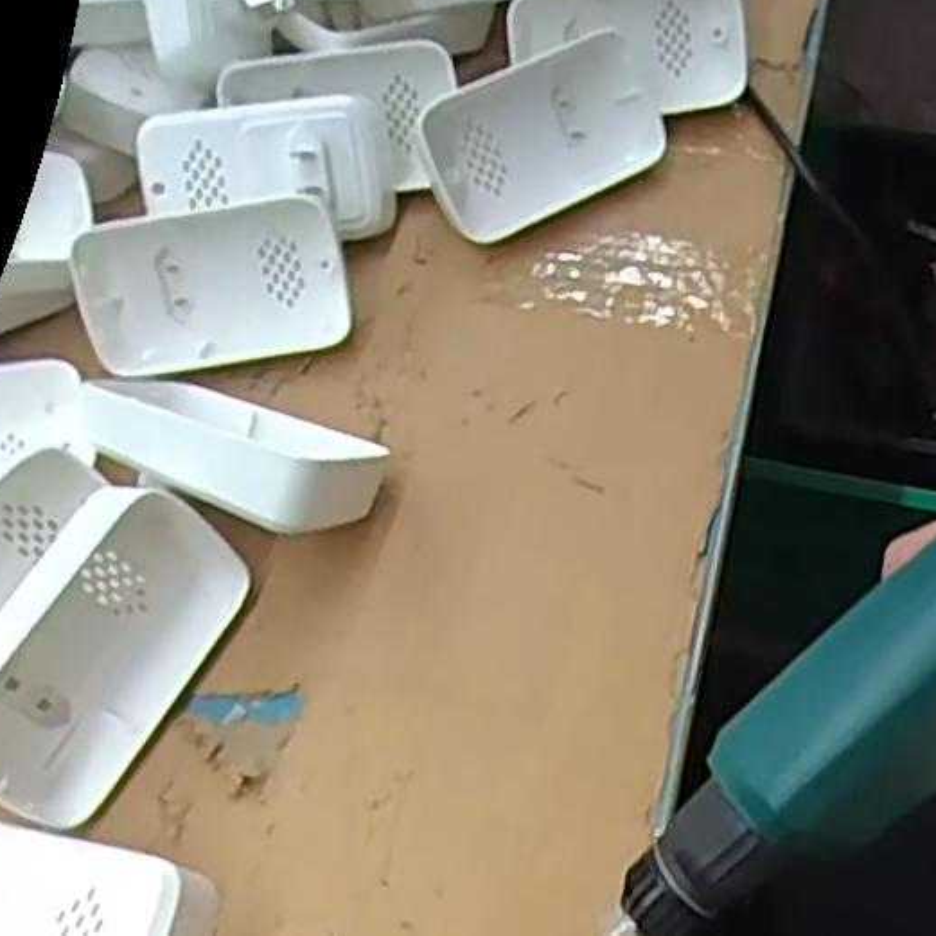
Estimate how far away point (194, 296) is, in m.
0.426
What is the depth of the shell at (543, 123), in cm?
46.5
